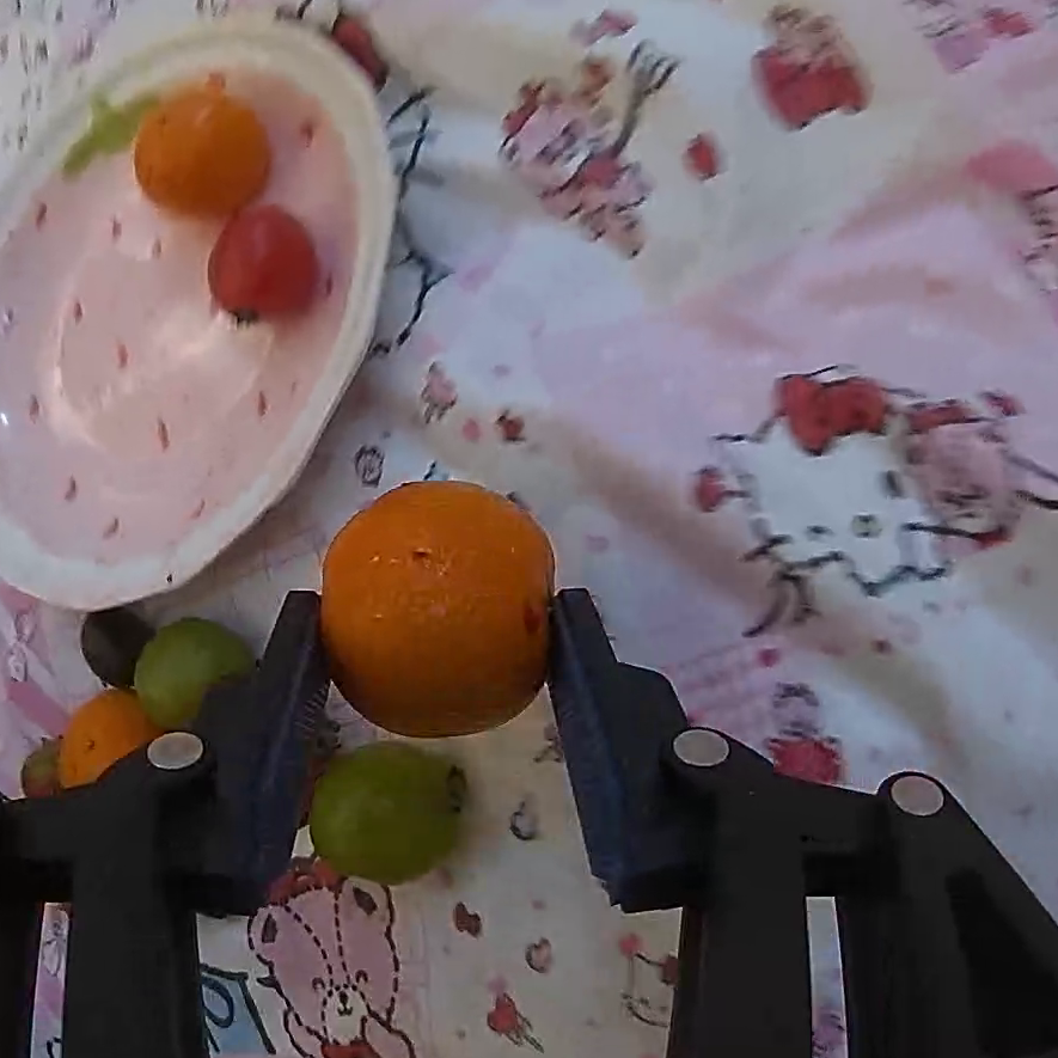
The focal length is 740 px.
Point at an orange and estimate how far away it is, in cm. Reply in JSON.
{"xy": [438, 581], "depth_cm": 10.6}
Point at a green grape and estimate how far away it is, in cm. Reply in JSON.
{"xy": [191, 652], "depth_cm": 17.5}
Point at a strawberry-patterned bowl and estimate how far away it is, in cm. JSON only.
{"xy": [118, 424], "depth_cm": 23.2}
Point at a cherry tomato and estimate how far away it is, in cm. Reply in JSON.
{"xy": [264, 268], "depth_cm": 19.3}
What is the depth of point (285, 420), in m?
0.198
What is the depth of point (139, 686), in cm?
17.7
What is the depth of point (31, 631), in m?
0.218
